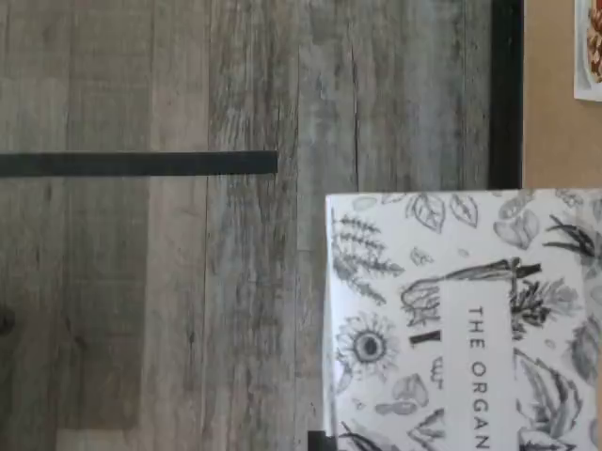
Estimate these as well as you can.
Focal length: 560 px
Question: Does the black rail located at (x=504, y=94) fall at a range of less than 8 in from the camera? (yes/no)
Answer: No

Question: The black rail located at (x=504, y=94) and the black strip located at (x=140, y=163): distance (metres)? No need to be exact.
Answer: ~0.29 m

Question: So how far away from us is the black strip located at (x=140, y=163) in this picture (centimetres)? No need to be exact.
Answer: Somewhere near 45 cm.

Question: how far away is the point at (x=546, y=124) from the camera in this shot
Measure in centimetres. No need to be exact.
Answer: About 38 cm from the camera.

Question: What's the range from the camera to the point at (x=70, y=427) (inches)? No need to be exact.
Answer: 17 in from the camera.

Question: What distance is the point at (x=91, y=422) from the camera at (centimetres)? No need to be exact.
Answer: About 44 cm.

